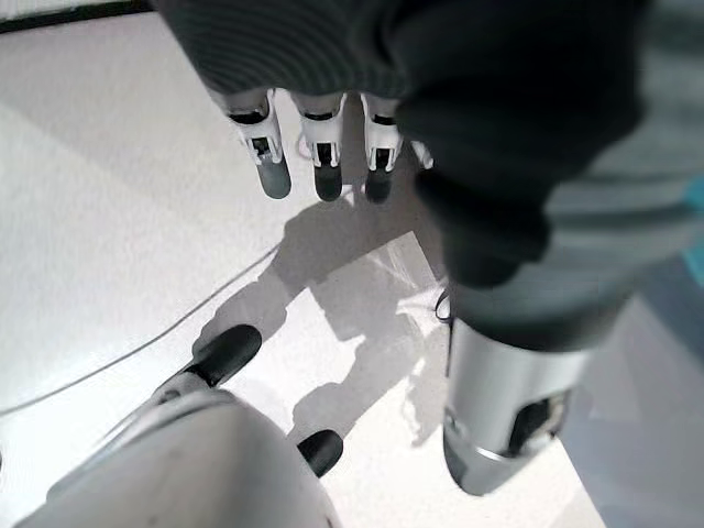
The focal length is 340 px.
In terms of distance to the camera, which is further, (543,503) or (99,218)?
(543,503)

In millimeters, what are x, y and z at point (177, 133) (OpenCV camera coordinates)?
(-310, -287, 630)

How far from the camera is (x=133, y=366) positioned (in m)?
0.574

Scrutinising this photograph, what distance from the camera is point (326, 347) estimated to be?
0.691 metres

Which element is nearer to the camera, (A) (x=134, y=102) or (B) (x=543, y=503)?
(A) (x=134, y=102)

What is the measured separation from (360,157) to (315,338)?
1.316ft

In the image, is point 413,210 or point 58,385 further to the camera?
point 413,210

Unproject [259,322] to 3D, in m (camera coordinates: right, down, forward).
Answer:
(-0.169, 0.062, 0.653)

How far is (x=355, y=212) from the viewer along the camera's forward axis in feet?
2.401

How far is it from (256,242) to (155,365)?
280mm

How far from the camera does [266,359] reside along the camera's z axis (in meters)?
0.653

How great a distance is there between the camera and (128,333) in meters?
0.580

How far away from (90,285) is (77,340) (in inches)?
3.56

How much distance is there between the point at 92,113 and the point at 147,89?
0.101 metres

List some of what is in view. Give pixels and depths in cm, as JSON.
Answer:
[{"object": "pale floor", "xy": [122, 220], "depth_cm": 59.2}]

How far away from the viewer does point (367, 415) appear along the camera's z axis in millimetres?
708

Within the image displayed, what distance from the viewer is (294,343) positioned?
2.204 ft

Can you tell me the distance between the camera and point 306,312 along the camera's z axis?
2.242 feet
